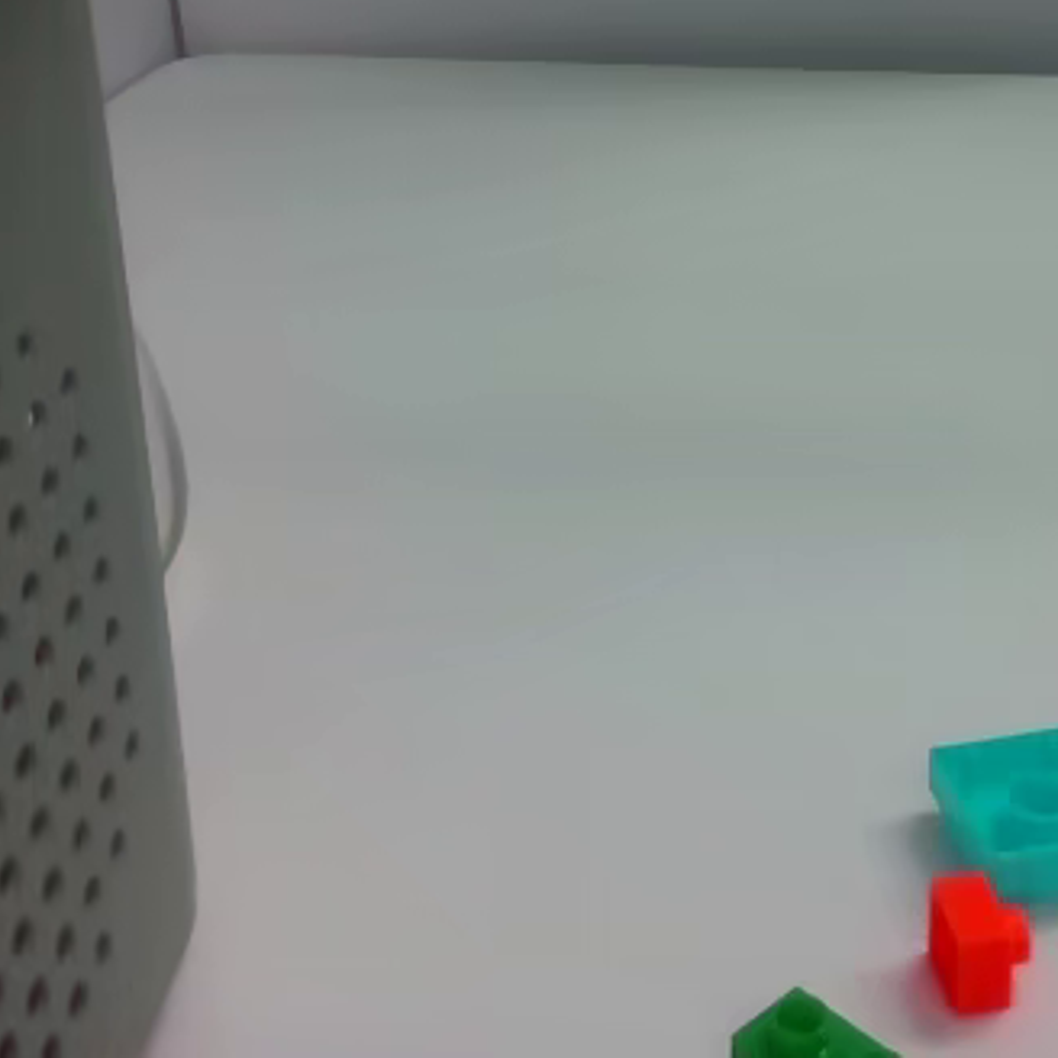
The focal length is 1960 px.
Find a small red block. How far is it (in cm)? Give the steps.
Pixel: (975, 930)
Edges: (930, 945), (1030, 945)
Apparent span = 1030 - 930 = 100 px
Real span ~ 1.6 cm
Distance = focal length * real span / apparent span = 1960 * 1.6 / 100 = 31.4 cm
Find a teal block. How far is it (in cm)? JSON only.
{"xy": [1040, 814], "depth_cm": 35.0}
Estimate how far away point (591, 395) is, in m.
0.526
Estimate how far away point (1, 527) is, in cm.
24.6
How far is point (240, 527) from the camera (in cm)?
46.8
